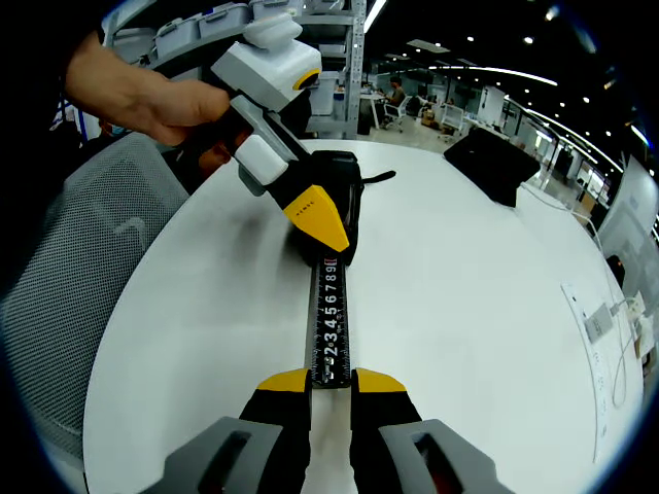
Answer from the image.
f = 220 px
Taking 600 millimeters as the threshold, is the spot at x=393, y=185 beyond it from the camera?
No
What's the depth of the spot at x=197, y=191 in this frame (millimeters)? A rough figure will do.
Roughly 299 millimeters
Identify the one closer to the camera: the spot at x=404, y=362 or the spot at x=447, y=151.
The spot at x=404, y=362
